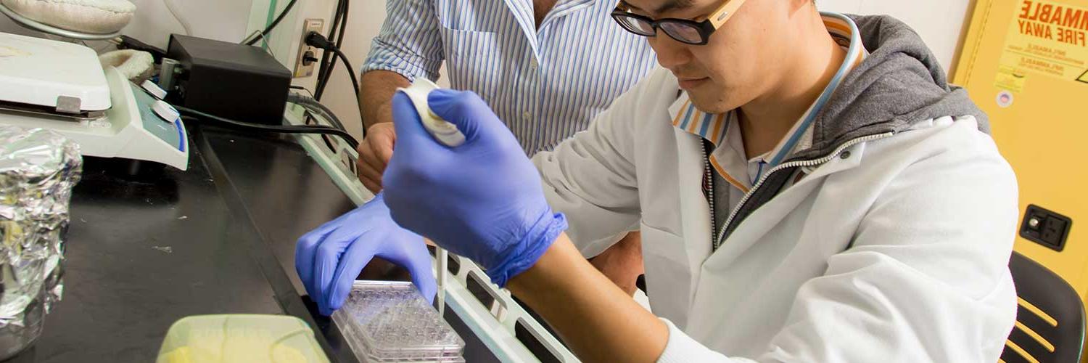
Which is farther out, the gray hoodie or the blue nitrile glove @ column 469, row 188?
the gray hoodie
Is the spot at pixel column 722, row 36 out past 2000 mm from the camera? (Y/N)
N
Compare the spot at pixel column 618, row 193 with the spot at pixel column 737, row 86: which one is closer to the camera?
the spot at pixel column 737, row 86
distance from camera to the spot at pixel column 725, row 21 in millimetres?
1067 mm
